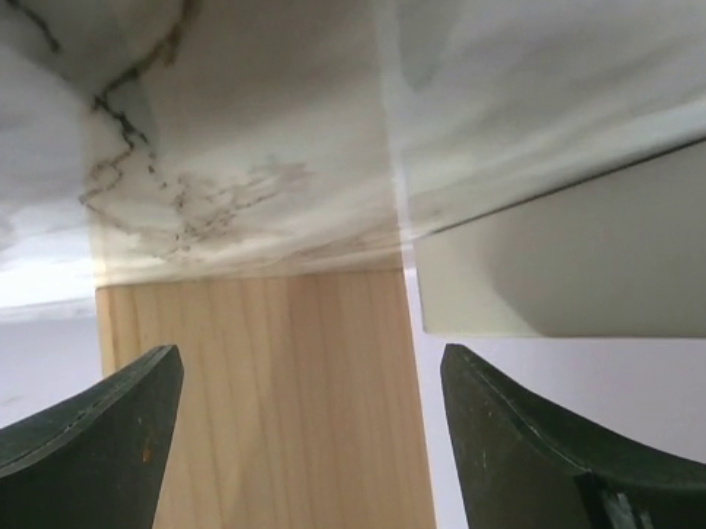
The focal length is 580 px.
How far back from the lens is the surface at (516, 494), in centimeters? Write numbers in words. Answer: nine centimetres
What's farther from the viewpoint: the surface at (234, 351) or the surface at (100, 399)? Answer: the surface at (234, 351)
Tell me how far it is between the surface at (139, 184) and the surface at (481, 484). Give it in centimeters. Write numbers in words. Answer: eight centimetres
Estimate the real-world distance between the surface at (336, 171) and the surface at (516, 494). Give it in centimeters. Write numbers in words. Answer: six centimetres
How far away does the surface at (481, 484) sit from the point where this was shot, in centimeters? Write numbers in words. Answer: eleven centimetres
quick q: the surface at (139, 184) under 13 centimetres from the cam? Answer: yep
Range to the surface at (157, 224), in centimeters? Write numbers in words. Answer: eleven centimetres
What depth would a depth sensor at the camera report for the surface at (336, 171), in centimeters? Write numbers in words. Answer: nine centimetres
